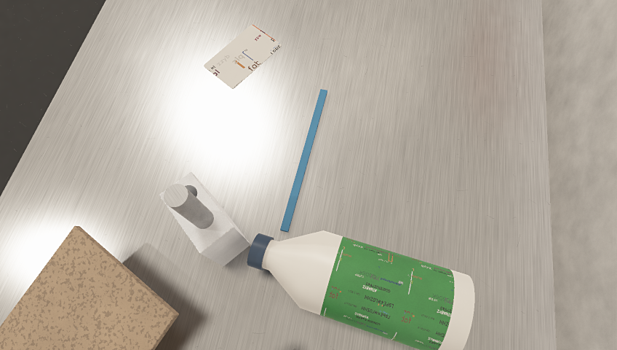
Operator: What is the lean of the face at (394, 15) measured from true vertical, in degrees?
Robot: 90
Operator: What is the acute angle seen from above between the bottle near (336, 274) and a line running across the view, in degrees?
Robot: 18
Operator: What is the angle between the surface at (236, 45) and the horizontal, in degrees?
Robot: 0
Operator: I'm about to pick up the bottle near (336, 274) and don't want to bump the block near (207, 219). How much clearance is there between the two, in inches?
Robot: 0.5
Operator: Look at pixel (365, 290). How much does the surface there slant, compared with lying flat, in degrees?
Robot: 12
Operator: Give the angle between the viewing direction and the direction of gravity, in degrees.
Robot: 22
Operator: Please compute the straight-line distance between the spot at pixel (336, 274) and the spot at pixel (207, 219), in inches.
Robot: 4.3
